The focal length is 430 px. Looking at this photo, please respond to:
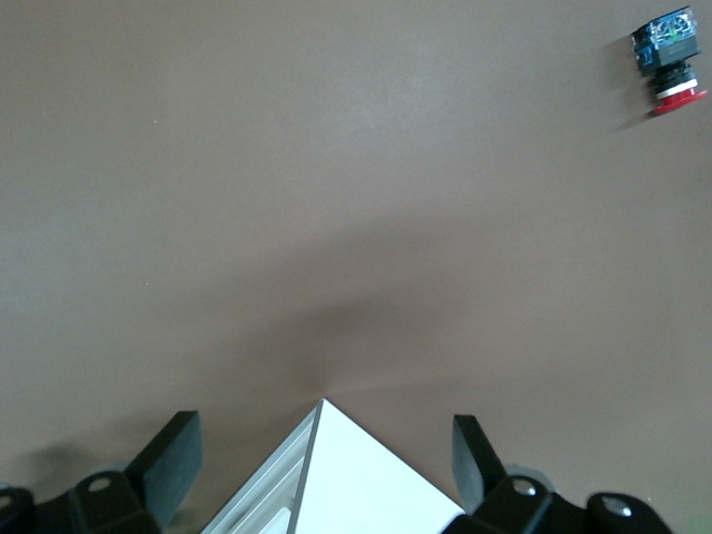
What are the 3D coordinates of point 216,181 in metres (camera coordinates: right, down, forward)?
(-0.143, -0.087, 0.430)

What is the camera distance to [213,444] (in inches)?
19.55

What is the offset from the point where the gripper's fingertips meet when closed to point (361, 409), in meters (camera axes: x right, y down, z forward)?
(0.013, 0.098, 0.317)

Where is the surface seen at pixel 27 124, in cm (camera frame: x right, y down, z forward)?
(-32.9, -14.4, 42.3)

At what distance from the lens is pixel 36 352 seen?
0.48m

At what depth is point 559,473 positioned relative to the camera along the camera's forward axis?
1.615ft

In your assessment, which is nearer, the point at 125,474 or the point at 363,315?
the point at 125,474

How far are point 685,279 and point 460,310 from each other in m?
0.23

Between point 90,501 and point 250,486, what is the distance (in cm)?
43.5

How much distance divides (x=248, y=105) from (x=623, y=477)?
22.76 inches

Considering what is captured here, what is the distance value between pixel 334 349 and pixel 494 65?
0.32 m

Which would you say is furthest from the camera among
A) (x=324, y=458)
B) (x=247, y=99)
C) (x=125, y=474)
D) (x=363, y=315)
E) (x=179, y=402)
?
(x=179, y=402)

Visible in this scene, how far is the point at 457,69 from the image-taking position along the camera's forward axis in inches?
15.73

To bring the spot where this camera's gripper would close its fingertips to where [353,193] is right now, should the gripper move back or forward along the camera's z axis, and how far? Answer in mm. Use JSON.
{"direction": "forward", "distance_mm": 265}

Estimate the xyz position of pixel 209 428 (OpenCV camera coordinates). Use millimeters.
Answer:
(-171, 184, 492)

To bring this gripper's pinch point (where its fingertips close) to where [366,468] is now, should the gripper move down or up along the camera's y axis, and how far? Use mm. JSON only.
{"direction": "down", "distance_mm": 139}

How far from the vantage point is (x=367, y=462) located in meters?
0.43

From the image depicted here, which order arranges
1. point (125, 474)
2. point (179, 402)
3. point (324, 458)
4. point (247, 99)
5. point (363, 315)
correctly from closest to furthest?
point (125, 474)
point (324, 458)
point (247, 99)
point (363, 315)
point (179, 402)

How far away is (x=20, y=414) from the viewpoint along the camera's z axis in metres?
0.50

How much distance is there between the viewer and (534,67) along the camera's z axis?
397 millimetres

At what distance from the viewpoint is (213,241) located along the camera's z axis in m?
0.44

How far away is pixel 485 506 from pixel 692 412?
0.51 meters

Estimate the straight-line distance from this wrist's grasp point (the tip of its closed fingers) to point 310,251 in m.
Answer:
0.29

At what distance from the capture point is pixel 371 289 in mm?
450

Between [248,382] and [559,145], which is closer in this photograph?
[559,145]

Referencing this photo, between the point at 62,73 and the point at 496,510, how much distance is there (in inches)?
20.01
